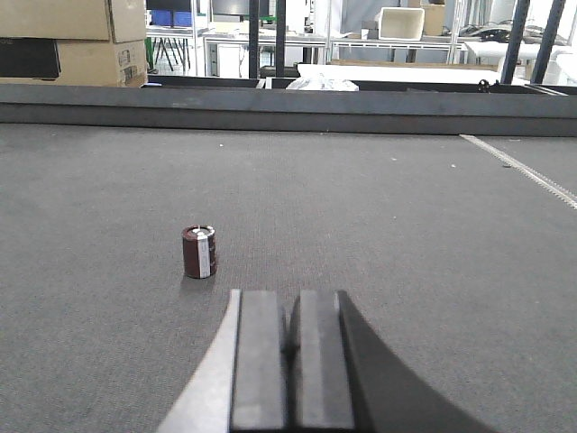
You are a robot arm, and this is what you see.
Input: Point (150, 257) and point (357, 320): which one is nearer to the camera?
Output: point (357, 320)
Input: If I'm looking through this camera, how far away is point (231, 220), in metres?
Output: 0.538 m
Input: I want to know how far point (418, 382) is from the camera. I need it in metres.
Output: 0.083 m
